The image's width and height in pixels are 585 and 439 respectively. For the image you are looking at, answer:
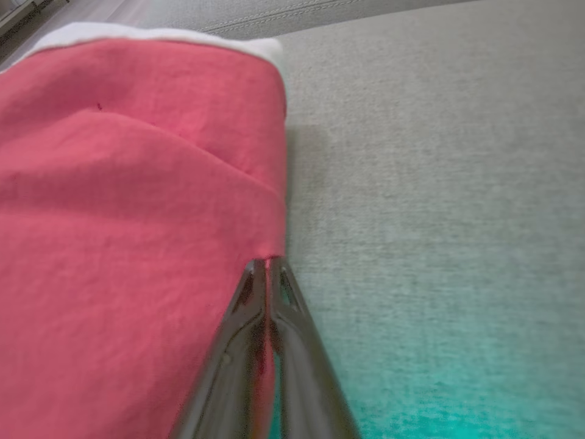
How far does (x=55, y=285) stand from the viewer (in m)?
0.080

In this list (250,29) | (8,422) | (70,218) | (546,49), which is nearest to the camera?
(8,422)

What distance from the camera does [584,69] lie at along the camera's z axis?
14.4cm

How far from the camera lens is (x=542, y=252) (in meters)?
0.095

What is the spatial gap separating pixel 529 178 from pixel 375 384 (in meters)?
0.090

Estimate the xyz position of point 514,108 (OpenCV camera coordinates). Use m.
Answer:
(0.091, -0.046, 0.134)

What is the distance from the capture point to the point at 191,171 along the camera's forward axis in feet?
0.320

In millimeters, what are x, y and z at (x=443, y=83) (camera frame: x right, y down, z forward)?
(70, -63, 152)

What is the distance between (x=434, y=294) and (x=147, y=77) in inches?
4.80

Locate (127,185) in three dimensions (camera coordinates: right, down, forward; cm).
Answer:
(-5.3, -1.1, 9.3)

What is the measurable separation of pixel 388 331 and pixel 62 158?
11.5cm

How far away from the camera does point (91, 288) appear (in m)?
0.081

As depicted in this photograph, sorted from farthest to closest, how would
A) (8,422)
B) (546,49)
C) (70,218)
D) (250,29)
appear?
(250,29) → (546,49) → (70,218) → (8,422)

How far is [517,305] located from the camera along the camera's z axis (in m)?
0.087

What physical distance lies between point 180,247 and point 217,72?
0.064 m

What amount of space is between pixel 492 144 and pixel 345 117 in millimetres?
60

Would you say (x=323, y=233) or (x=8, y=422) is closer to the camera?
(x=8, y=422)

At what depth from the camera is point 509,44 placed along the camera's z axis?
0.167m

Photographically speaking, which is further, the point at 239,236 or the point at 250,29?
the point at 250,29

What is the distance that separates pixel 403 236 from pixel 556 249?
43 millimetres

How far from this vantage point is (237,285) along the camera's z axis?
8.7 centimetres

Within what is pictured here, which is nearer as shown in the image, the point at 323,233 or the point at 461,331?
the point at 461,331

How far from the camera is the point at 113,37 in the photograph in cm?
11.3
